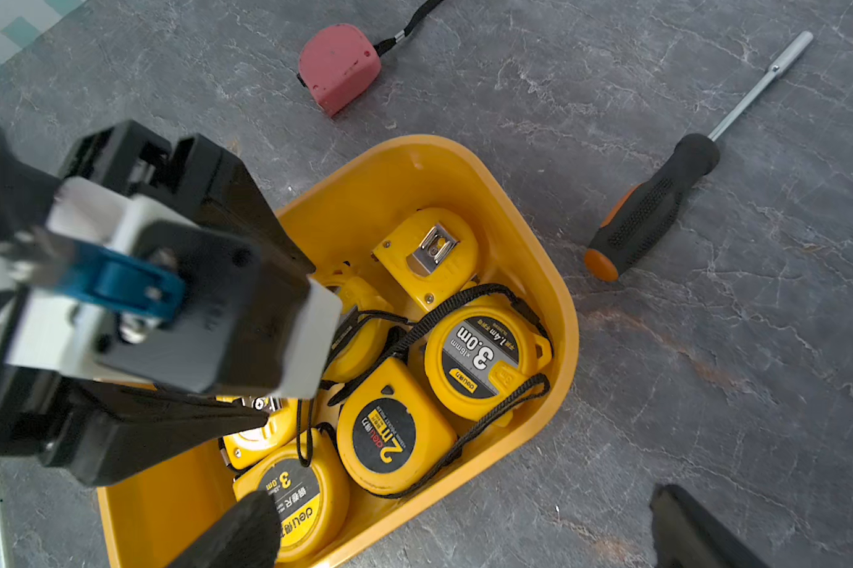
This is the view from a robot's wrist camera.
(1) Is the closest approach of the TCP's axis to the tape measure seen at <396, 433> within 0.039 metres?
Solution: No
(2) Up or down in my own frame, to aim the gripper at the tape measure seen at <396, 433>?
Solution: Move down.
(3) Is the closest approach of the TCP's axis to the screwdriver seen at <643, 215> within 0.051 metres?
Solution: No
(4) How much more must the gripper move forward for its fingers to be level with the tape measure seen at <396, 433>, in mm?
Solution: About 101 millimetres, forward only.
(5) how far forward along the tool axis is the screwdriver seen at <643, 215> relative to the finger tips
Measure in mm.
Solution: 156 millimetres ahead.
